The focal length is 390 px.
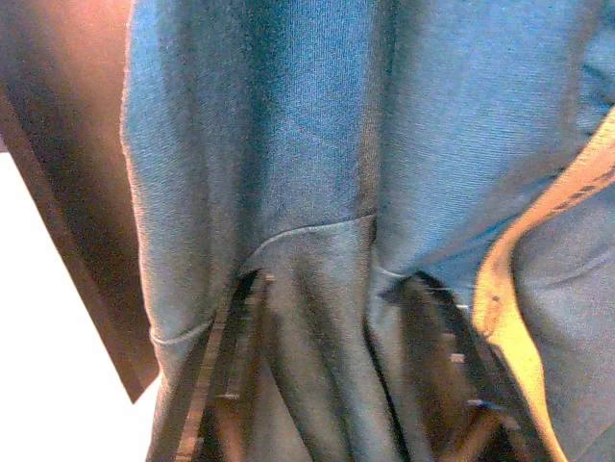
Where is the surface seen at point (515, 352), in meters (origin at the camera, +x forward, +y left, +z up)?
(0.099, -0.052, -0.031)

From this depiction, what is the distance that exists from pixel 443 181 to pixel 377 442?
0.08 m

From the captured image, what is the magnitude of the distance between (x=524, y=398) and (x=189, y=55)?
0.269ft

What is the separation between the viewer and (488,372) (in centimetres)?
7.0

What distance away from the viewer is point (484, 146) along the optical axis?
70mm

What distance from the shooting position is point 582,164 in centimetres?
7.5

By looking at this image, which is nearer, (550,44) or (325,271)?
(550,44)

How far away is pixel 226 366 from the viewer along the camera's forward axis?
0.07 metres

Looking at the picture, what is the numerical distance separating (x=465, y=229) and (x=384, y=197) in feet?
0.07

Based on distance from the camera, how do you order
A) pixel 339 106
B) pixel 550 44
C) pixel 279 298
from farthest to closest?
pixel 279 298 → pixel 339 106 → pixel 550 44

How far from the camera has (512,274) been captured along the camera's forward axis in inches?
3.86

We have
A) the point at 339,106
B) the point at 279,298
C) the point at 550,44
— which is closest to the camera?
the point at 550,44

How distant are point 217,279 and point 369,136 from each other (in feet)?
0.16

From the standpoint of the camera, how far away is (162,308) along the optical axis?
3.15 inches

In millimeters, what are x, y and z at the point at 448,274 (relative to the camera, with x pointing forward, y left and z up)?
(97, -34, -11)

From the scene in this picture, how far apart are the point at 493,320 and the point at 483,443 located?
36 millimetres

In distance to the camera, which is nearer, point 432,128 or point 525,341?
point 432,128

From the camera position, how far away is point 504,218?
85mm

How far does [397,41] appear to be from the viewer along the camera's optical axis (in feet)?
0.25

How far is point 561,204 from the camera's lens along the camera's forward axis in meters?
0.08

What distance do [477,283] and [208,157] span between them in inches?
2.73

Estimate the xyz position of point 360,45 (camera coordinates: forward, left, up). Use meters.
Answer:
(0.078, -0.010, 0.037)
